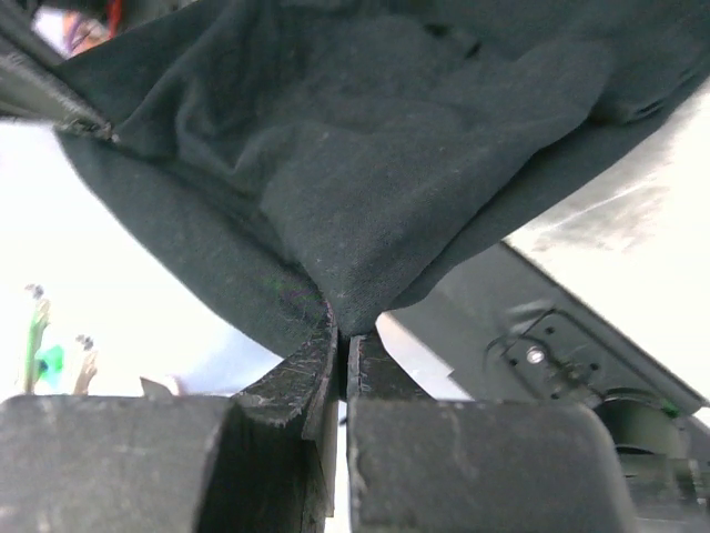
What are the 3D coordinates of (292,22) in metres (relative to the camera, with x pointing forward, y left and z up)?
(0.246, 0.041, 0.137)

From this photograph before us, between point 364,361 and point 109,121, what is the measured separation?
0.584 feet

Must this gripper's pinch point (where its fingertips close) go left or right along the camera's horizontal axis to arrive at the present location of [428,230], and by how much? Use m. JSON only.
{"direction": "right", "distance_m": 0.029}

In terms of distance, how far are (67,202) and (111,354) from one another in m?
0.22

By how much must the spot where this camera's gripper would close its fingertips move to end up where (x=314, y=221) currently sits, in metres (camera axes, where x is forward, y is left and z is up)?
(0.014, 0.013, 0.034)

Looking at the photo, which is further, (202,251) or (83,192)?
(83,192)

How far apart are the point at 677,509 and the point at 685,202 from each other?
0.569 ft

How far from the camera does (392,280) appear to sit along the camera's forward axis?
0.14m

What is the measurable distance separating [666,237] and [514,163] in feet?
0.53

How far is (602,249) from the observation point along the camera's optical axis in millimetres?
295

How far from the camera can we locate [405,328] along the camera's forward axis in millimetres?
387

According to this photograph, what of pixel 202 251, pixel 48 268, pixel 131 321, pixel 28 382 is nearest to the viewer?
pixel 202 251

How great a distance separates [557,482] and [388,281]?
112 mm

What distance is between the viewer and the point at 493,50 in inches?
10.00

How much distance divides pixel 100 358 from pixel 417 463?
28.61 inches

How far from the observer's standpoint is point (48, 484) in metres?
0.03

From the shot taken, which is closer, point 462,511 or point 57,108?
point 462,511

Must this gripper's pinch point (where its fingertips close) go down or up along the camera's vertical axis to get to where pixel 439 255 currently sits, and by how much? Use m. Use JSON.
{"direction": "up", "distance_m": 0.022}

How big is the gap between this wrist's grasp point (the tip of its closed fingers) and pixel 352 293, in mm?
18

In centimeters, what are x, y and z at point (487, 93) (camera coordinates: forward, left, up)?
(22.6, -6.4, 8.9)

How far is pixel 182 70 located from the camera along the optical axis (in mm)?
201

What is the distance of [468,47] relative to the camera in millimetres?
255

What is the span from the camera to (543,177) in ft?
0.71

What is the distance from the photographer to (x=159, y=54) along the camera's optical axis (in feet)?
0.67

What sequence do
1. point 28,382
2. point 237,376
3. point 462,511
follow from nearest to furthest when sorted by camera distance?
point 462,511
point 237,376
point 28,382

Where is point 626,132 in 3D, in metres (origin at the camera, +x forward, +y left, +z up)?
(0.244, -0.148, 0.074)

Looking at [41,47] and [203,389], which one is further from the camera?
[203,389]
